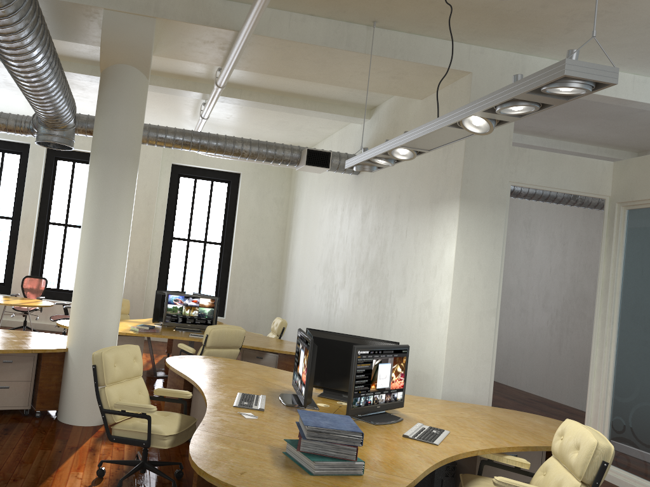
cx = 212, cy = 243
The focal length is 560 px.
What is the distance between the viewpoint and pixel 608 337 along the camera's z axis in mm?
6076

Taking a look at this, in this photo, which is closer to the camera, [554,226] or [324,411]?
[324,411]

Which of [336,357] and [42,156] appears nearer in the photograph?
[336,357]

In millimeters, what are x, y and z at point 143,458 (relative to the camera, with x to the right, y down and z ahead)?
(-534, 1668, 4369)

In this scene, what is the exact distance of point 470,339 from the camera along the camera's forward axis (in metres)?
5.96

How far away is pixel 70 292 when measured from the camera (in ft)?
40.8

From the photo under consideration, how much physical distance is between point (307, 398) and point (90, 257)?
270 cm

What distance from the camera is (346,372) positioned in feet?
15.7

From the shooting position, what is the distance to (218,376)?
5.20 m

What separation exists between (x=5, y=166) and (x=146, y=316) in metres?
8.40

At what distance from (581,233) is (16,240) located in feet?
36.7

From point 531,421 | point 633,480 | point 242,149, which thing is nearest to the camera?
point 531,421

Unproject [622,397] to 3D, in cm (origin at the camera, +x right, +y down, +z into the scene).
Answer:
(428, 161, 588)

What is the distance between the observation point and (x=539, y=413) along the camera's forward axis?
9.14 metres

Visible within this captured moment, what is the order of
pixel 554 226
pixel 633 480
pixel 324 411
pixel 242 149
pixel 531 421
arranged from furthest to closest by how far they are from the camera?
pixel 554 226, pixel 242 149, pixel 633 480, pixel 531 421, pixel 324 411

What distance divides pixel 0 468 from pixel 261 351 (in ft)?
13.9

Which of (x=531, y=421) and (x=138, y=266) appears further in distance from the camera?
(x=138, y=266)

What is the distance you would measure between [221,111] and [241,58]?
336cm

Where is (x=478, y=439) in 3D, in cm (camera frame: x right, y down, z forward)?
(188, 139, 397)

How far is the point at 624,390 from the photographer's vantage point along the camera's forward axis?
586 centimetres

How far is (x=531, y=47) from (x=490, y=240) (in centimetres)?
209

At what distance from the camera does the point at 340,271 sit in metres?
9.16

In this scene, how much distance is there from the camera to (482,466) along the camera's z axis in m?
3.91
